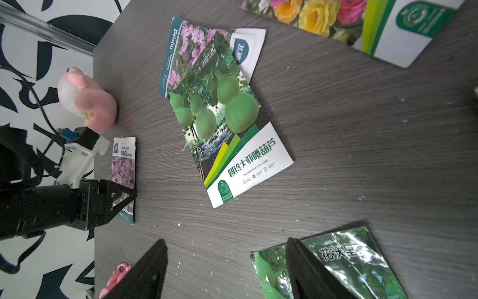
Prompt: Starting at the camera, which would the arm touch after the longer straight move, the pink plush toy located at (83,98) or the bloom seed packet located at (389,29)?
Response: The pink plush toy

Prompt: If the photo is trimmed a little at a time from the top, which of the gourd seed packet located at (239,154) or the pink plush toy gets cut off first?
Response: The pink plush toy

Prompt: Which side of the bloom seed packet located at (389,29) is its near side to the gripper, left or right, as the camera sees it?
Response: Left

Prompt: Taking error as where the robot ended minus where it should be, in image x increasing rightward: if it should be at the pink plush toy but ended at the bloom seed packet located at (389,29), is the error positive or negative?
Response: Positive

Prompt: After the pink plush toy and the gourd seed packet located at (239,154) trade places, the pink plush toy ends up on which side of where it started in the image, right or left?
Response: Right

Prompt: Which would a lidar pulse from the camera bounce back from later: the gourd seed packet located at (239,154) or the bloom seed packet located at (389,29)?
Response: The gourd seed packet

